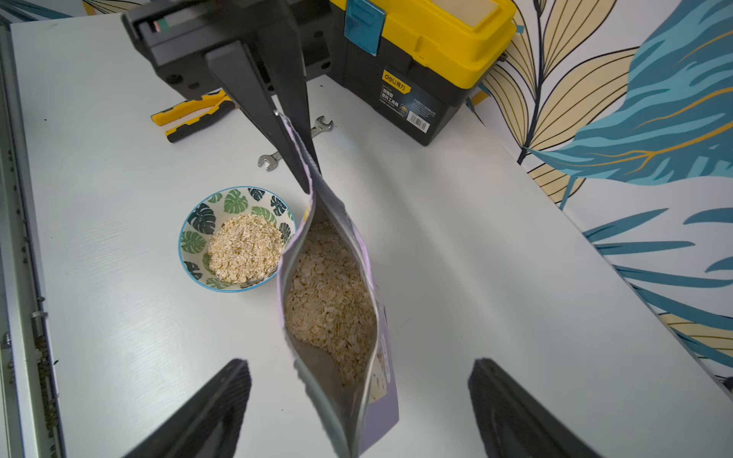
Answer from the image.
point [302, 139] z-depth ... 0.147 meters.
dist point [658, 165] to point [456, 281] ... 0.326 meters.
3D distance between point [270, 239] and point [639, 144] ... 0.535 meters.
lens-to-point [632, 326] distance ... 0.392 meters.
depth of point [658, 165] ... 0.366 meters.
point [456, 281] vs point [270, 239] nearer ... Point [270, 239].
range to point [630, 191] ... 0.401 meters.
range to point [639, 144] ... 0.374 meters.
